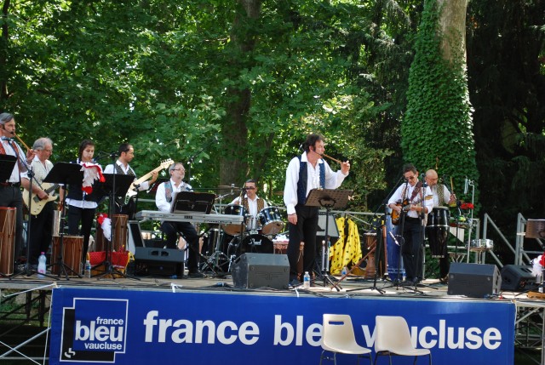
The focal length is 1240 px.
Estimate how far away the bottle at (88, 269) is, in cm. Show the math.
Opposite edges: (88, 260), (87, 278)
Real size ≈ 21.3 cm
Size in the image = √((88 - 87)² + (278 - 260)²) = 18 px
Distance from the camera = focal length · real size / size in the image = 1240 · 21.3 / 18 = 1467.3 cm
